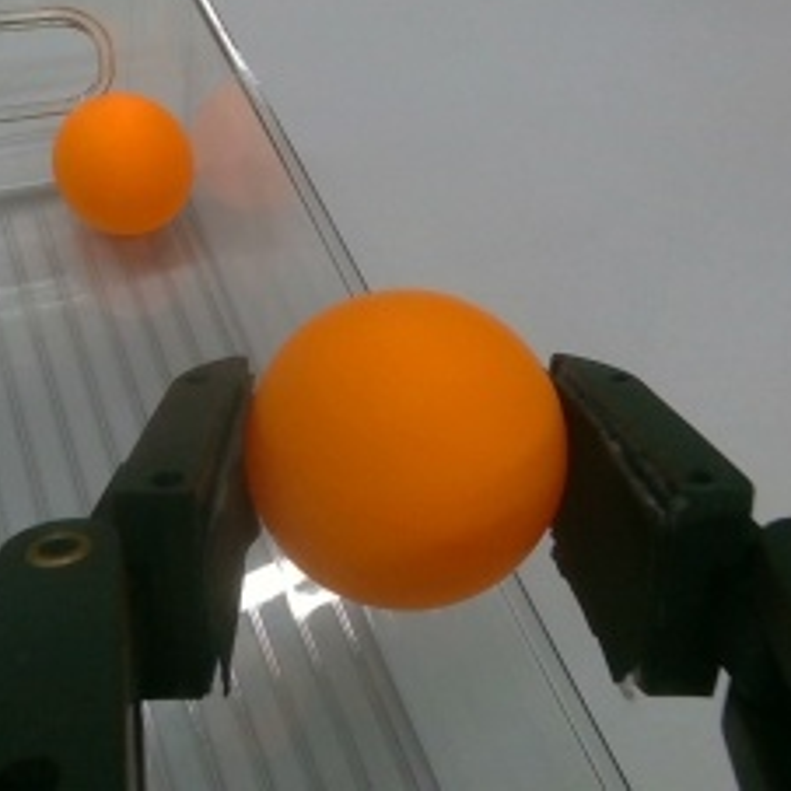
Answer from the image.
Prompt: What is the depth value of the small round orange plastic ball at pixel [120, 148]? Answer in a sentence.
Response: The distance between the lens and the small round orange plastic ball at pixel [120, 148] is 20.7 cm.

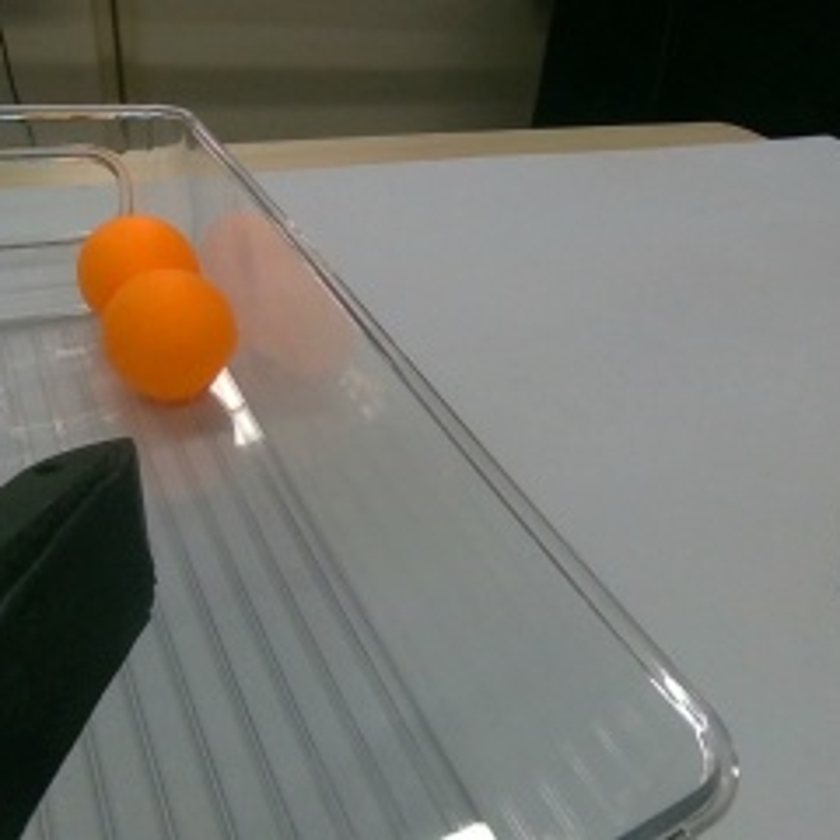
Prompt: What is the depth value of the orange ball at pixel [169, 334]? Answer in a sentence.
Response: The distance between the lens and the orange ball at pixel [169, 334] is 22.2 cm.

